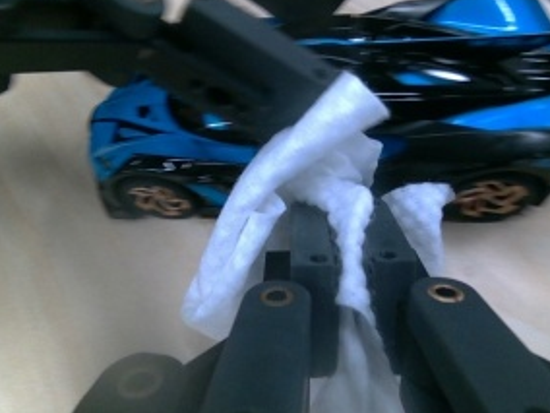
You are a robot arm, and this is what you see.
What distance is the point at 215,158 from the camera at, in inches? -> Its depth is about 4.6 inches.
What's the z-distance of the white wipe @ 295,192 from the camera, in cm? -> Looks like 9.0 centimetres.
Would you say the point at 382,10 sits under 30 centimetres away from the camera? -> yes
